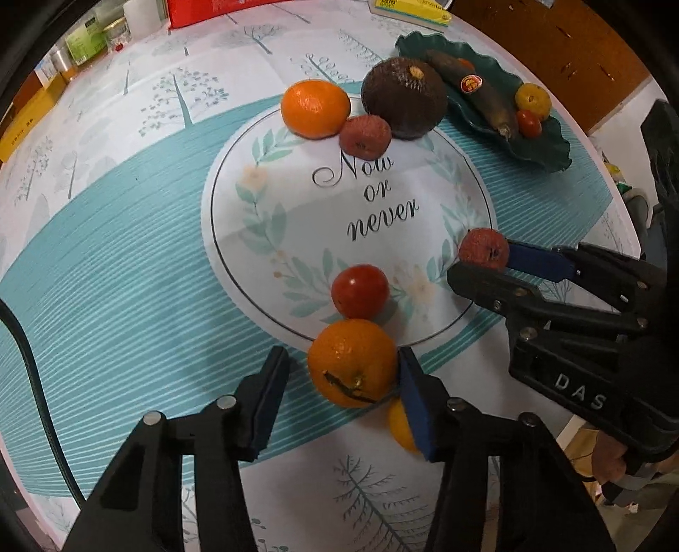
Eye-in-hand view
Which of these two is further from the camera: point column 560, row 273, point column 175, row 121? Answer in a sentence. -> Point column 175, row 121 is the more distant one.
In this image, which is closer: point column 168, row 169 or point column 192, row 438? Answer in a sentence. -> It's point column 192, row 438.
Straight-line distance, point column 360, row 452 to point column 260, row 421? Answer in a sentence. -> They're about 7.1 centimeters apart.
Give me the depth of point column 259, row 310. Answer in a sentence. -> I'd estimate 12.8 centimeters.
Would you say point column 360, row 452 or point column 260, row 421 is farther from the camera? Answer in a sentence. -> My answer is point column 360, row 452.
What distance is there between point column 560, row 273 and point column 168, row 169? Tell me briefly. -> 25.5 centimeters
